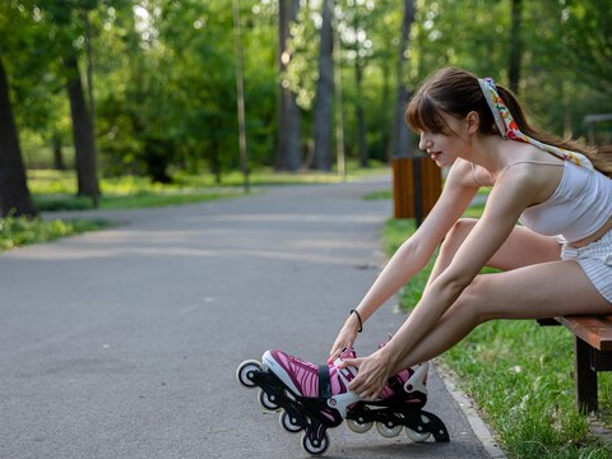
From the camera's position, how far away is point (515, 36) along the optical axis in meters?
23.1

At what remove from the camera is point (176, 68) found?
35.3 m

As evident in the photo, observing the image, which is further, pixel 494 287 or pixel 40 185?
pixel 40 185

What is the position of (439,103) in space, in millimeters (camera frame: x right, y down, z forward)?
(513, -484, 3890)

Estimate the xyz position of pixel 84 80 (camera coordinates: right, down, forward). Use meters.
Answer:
(-7.95, -5.34, 36.52)

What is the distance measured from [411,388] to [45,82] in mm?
23442

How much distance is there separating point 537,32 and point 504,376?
16.1m

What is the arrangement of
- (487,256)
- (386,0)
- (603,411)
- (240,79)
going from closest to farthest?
(487,256) → (603,411) → (240,79) → (386,0)

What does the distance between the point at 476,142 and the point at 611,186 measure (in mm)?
567

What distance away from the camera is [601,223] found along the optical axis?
153 inches

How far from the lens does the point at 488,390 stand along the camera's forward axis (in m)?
4.84

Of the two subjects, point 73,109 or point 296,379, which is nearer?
point 296,379

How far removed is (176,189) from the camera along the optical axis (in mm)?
30652

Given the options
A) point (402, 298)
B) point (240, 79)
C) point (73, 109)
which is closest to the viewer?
point (402, 298)

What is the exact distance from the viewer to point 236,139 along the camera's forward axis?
3733 centimetres

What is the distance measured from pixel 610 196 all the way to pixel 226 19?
145ft

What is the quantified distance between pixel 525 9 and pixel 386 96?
47.7 metres

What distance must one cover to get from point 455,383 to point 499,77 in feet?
67.3

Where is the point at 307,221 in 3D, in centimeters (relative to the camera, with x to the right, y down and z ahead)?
(3, -14, 1653)

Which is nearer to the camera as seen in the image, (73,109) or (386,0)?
(73,109)

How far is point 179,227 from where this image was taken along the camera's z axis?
627 inches

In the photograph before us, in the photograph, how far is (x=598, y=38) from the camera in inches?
704

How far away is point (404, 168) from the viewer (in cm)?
1204
